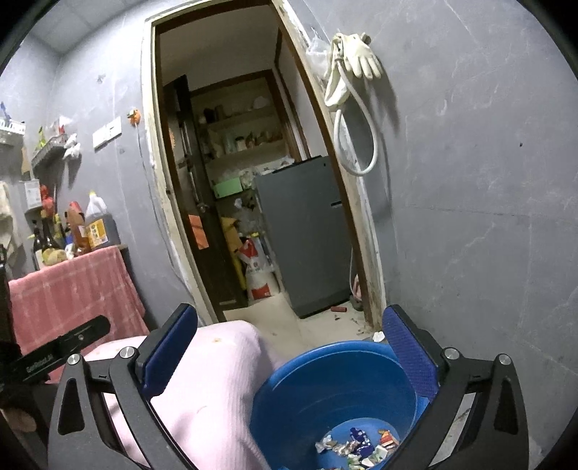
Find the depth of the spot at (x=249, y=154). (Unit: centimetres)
Around 196.9 centimetres.

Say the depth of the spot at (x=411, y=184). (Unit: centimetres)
About 63.2 centimetres from the camera.

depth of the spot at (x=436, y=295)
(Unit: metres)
About 0.628 metres.

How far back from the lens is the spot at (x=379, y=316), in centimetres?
Roughly 91.5 centimetres from the viewpoint.

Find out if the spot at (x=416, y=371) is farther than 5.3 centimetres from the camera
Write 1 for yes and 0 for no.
1

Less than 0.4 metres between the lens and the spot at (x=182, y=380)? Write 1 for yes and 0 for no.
1

